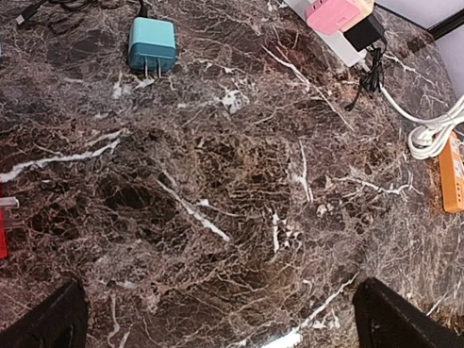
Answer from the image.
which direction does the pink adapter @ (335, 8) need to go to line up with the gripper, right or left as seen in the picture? left
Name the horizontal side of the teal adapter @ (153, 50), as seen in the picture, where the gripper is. right
